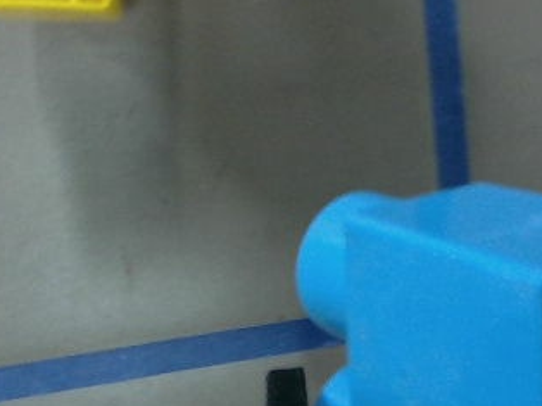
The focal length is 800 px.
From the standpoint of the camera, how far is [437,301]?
10.6 centimetres

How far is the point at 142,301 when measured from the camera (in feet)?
0.807

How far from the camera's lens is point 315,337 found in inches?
9.97

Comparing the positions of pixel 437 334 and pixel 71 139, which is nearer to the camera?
pixel 437 334

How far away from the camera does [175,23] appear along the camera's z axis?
0.762 feet

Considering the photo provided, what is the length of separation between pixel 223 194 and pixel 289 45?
0.049 m

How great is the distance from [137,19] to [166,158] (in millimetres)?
42

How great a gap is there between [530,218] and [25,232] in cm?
16.6

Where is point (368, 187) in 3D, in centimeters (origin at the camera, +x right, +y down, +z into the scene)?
(3.0, -0.5, 24.7)

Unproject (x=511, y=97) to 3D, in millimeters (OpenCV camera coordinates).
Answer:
(75, -33, 247)

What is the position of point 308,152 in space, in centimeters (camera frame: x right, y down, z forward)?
(1.1, -1.5, 24.3)

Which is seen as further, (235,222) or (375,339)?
(235,222)

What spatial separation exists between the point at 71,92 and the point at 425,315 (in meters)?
0.155

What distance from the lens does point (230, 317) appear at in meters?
0.250

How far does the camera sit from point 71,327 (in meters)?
0.245

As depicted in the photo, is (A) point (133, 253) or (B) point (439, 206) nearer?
(B) point (439, 206)

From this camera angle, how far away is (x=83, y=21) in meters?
0.229

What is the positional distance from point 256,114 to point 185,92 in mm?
22

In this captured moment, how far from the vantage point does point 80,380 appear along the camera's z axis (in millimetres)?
248

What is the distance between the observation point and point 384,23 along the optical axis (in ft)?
0.783

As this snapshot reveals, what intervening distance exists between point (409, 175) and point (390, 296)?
13.9 centimetres
